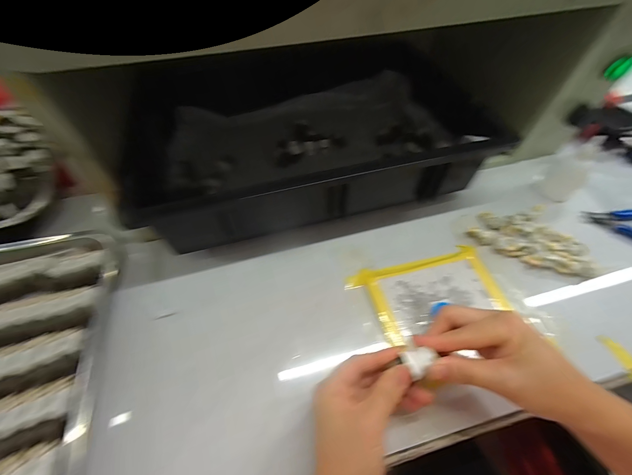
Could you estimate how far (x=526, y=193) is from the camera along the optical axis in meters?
0.427

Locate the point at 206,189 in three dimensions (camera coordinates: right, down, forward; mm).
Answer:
(-147, -64, 369)

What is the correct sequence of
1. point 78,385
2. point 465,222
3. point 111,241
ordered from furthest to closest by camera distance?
1. point 465,222
2. point 111,241
3. point 78,385

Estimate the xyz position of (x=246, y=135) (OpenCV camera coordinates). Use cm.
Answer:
(-11.4, -16.8, 45.4)

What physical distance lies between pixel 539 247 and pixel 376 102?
33.9 cm

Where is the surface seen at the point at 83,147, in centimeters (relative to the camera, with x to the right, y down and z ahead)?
(-20.5, -8.0, 24.4)

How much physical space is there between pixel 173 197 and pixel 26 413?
23.5 cm

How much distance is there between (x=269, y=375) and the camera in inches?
11.12

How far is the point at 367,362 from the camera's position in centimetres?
22.9

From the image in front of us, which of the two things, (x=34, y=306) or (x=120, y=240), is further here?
(x=120, y=240)

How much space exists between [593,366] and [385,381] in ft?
0.813

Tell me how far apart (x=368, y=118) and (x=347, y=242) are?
0.247 m

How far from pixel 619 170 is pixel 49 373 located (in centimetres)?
82.2

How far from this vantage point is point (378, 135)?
0.463m

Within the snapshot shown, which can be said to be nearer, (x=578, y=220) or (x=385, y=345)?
(x=385, y=345)

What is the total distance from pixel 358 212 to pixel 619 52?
36.1 cm

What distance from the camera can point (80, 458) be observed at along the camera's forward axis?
0.721 feet

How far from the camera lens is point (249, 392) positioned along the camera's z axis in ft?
0.889

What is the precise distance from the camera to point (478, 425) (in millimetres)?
254

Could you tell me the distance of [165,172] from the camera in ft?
1.240

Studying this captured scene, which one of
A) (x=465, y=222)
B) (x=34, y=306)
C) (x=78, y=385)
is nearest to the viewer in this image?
(x=78, y=385)

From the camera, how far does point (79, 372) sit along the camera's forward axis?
0.253m

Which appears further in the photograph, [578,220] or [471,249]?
[578,220]
